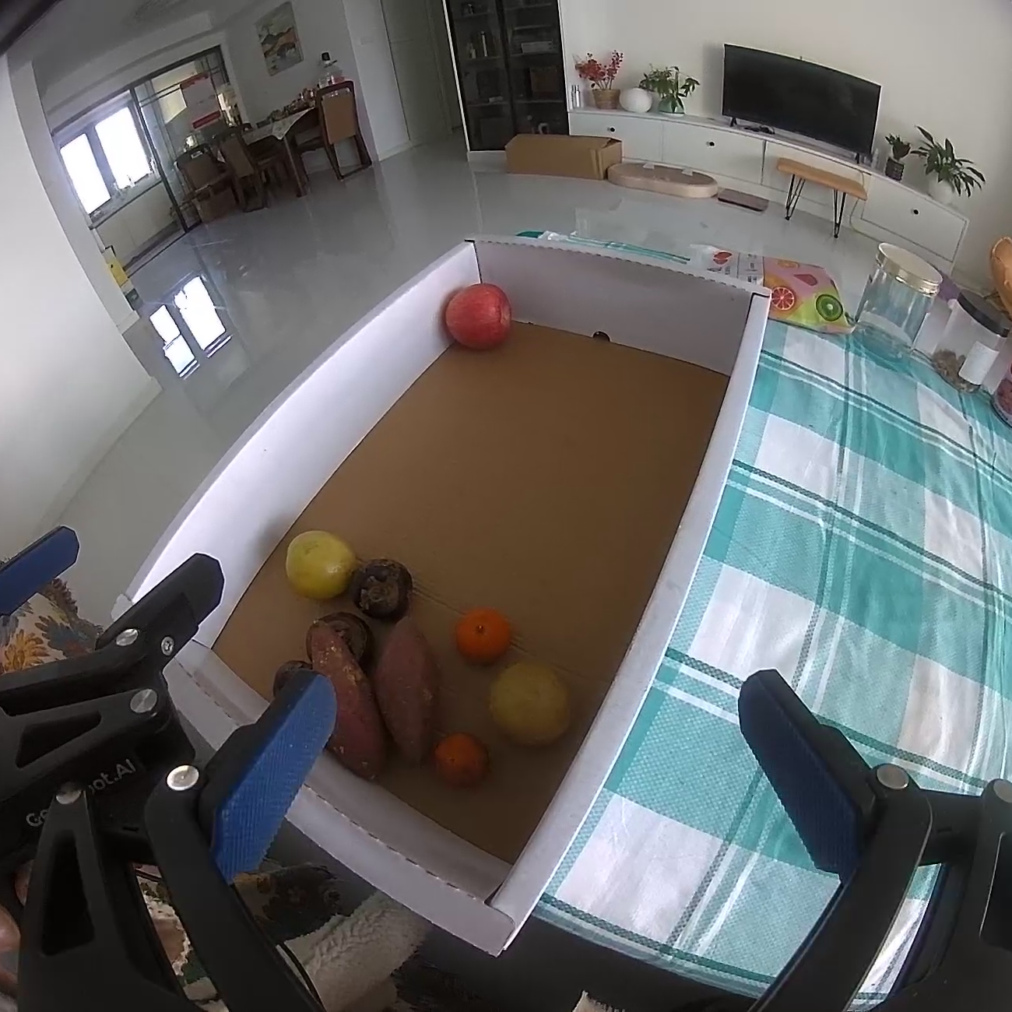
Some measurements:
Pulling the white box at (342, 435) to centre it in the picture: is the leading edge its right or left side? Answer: right
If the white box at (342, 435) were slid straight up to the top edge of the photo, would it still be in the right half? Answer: no
